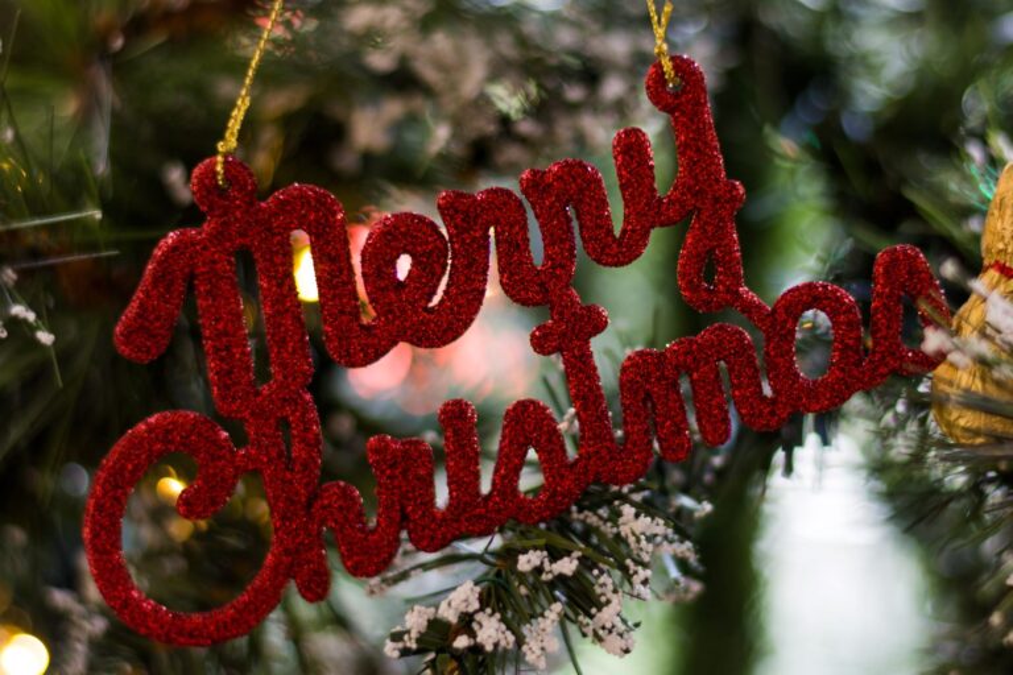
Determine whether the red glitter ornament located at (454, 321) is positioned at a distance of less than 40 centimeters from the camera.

Yes

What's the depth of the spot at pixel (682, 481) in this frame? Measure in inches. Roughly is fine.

Approximately 11 inches

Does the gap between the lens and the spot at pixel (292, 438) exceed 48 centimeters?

No

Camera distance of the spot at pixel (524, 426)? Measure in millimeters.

Approximately 239 millimeters

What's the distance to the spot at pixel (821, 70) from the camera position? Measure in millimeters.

Approximately 283 millimeters

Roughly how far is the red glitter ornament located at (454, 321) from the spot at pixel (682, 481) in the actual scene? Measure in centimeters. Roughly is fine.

Approximately 6 centimeters

